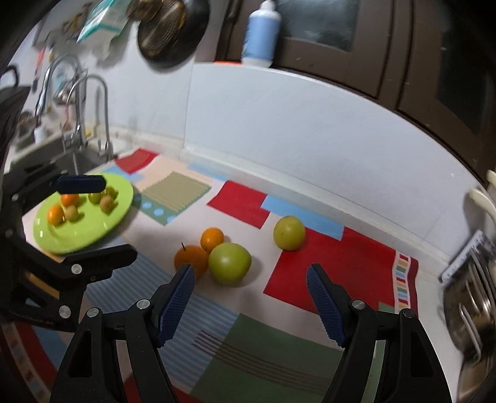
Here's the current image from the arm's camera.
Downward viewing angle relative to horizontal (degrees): 34
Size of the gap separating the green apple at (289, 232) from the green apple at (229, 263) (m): 0.075
